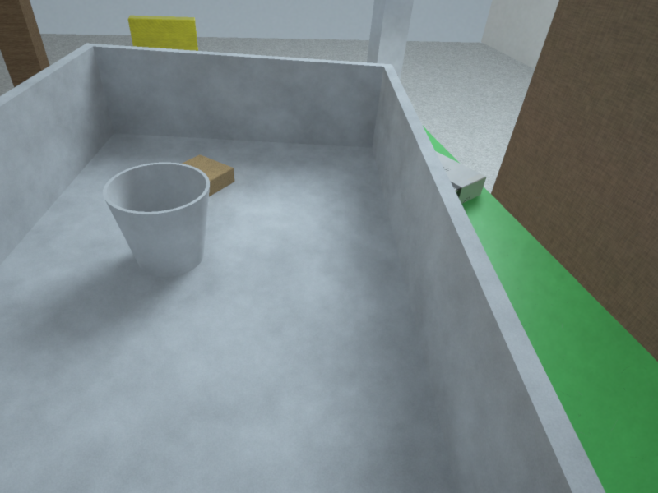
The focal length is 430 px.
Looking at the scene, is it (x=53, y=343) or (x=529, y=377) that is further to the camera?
(x=53, y=343)

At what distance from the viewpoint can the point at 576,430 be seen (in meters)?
0.312

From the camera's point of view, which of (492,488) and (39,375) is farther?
(39,375)

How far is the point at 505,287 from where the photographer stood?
0.428 m

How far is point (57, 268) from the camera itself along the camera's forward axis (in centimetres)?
39.8

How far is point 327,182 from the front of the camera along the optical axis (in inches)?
21.96

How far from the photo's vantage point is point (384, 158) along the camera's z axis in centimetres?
54.8

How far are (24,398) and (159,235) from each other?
147 millimetres

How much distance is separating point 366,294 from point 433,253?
91mm

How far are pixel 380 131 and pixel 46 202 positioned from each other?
40.5 centimetres

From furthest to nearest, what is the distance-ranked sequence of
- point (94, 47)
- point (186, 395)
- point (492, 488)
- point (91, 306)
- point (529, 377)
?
point (94, 47) → point (91, 306) → point (186, 395) → point (492, 488) → point (529, 377)

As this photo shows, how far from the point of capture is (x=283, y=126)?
62.6 cm

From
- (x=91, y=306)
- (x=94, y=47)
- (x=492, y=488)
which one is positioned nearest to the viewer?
(x=492, y=488)

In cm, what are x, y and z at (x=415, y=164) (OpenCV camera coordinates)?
(7.9, -7.5, 39.7)

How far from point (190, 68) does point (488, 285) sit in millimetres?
497

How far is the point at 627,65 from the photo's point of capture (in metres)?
0.632

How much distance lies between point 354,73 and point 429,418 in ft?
1.477

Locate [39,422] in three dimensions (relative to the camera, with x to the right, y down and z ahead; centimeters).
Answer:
(-19.0, 11.5, 28.4)

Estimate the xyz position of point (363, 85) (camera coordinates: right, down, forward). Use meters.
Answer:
(0.048, -0.220, 0.593)

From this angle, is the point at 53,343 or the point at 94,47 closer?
the point at 53,343

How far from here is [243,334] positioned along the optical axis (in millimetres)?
354

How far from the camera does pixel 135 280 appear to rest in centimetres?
39.3

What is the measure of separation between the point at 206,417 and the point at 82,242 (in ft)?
0.791
